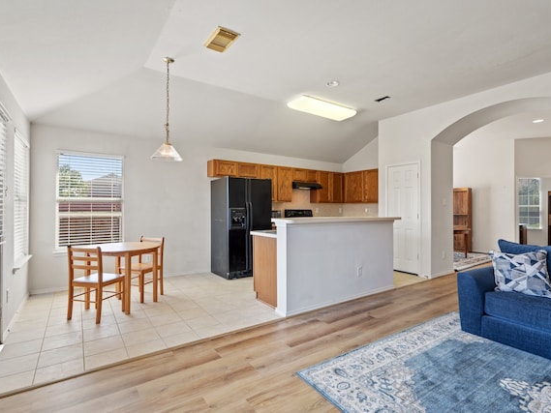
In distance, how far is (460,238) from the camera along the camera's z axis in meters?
8.12

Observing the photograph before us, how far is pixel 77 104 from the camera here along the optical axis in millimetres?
3967

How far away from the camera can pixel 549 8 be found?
2529mm

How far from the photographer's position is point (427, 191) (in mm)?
4972

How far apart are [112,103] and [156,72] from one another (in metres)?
0.89

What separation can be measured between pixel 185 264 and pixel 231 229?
1.16 m

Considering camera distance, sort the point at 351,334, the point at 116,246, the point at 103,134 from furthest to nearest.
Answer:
the point at 103,134 > the point at 116,246 > the point at 351,334

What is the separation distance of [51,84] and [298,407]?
3.75 metres

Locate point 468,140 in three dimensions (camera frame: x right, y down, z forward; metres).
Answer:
(5.07, -1.73, 7.84)

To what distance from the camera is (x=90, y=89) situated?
11.9 ft

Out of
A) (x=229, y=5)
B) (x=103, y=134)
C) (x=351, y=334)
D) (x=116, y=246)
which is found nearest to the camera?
(x=229, y=5)

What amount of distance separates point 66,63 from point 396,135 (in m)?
5.02

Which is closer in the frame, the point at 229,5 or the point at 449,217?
the point at 229,5

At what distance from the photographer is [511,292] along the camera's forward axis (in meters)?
2.68

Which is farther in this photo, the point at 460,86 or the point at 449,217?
the point at 449,217

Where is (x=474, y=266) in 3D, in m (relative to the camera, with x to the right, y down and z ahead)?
(4.01, 1.21, 6.01)

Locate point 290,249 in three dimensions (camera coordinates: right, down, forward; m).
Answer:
(0.17, 0.47, 3.27)

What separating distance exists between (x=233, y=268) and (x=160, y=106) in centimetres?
287

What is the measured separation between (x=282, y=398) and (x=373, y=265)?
263 cm

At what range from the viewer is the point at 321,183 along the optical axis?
7218 millimetres

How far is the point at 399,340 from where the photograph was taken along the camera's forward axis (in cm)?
265

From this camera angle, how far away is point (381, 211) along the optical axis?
579 centimetres

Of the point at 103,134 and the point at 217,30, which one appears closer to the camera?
the point at 217,30
